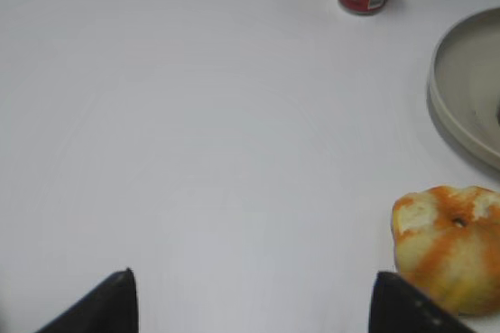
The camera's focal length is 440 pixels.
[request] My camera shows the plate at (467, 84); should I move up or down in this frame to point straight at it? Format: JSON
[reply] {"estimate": "up"}
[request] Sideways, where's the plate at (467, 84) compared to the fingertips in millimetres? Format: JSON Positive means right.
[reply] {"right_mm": 217}
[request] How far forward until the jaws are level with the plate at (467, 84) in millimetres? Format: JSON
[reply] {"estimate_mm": 348}
